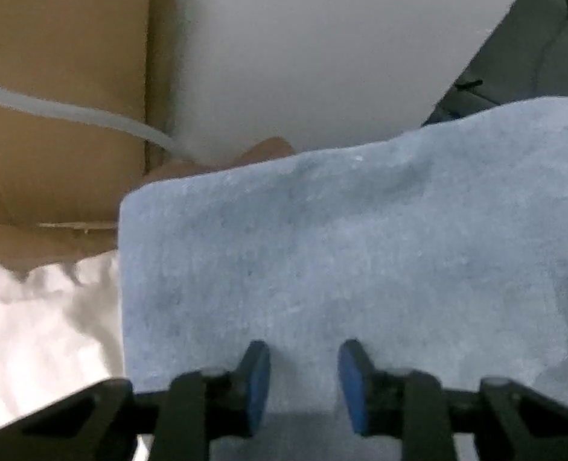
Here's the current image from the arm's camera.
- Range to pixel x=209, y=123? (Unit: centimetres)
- 30.1 cm.
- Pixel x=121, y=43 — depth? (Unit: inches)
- 7.4 in.
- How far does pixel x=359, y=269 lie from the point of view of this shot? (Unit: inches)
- 6.7 in.
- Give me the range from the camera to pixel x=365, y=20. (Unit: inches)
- 10.1 in.
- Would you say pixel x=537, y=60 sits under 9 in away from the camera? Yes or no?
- No.
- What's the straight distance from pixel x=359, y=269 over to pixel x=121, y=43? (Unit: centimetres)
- 14.9 cm.
